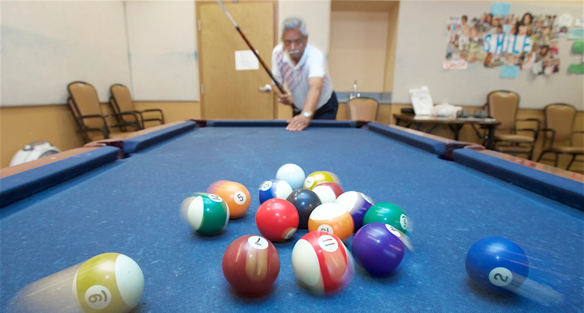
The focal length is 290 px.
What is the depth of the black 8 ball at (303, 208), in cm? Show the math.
Edge pixels: (292, 191), (307, 228)
Actual size: about 10.5 cm
Apparent size = sqrt((307 - 292)^2 + (228 - 191)^2) = 40 px
Depth = focal length * actual size / apparent size = 290 * 10.5 / 40 = 76.1 cm
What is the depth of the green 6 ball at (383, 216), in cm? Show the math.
Edge pixels: (364, 215), (409, 225)
Actual size: about 11.1 cm
Apparent size = sqrt((409 - 364)^2 + (225 - 215)^2) = 46 px
Depth = focal length * actual size / apparent size = 290 * 11.1 / 46 = 70.0 cm
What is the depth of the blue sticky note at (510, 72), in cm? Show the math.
Edge pixels: (500, 71), (519, 71)
Actual size: about 26.7 cm
Apparent size = 519 - 500 = 19 px
Depth = focal length * actual size / apparent size = 290 * 26.7 / 19 = 407.5 cm
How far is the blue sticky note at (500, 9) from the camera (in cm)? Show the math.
Edge pixels: (490, 8), (509, 8)
Actual size: about 26.7 cm
Apparent size = 509 - 490 = 19 px
Depth = focal length * actual size / apparent size = 290 * 26.7 / 19 = 407.5 cm
